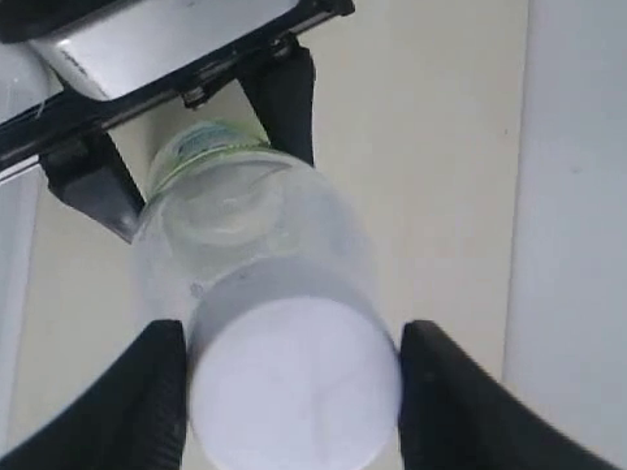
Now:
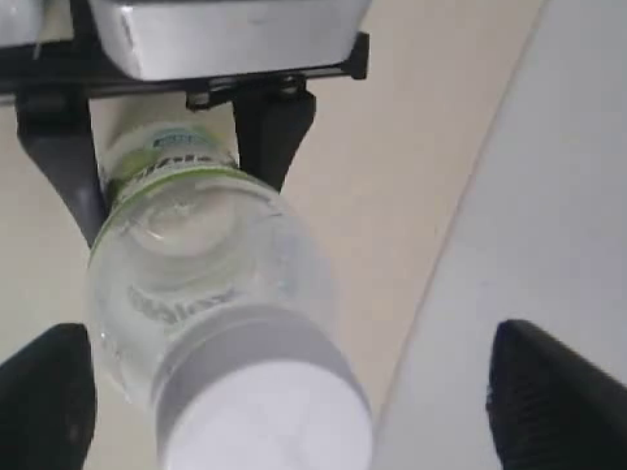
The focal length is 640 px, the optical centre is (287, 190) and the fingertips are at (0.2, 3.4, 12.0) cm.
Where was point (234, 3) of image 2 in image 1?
out of view
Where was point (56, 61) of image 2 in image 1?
[58, 112]
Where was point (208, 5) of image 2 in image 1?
[134, 8]
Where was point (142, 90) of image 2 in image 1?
[148, 106]
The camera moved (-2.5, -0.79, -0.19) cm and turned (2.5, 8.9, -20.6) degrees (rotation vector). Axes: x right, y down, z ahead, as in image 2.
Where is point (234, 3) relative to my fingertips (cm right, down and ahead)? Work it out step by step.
In image 1: out of view, so can't triangulate
Depth ≈ 16.0 cm
Right of the camera = (x - centre x) * depth / focal length = (234 - 287) * 16.0 / 640 = -1.3 cm
Down from the camera = (y - centre y) * depth / focal length = (3 - 190) * 16.0 / 640 = -4.7 cm
Offset = (right, down, depth) - fingertips = (-1.3, -4.7, 16.0) - (0.2, 3.4, 12.0) = (-1.5, -8.1, 4.0) cm
Between the fingers? no
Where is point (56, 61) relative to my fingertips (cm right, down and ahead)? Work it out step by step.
In image 1: (58, 112)
Lens distortion: small
Corrected for the turn = (58, 112) rotated by (-2.5, -8.9, 20.6) degrees = (-16, 37)
Shift in x = -16 - 56 = -72 px
Pixels from centre = -16 - 287 = -303 px
Depth = (focal length * move right - pixels from centre * move ahead) / shift = (640 * (-2.5) - (-303) * (-0.19)) / (-72) = (-1600 - 57.57) / (-72) = -1657.57 / (-72) = 23.0 cm
Right of the camera = (x - centre x) * depth / focal length = (56 - 287) * 23.0 / 640 = -8.3 cm
Down from the camera = (y - centre y) * depth / focal length = (61 - 190) * 23.0 / 640 = -4.6 cm
Offset = (right, down, depth) - fingertips = (-8.3, -4.6, 23.0) - (0.2, 3.4, 12.0) = (-8.5, -8.0, 11.0) cm
Between the fingers? no
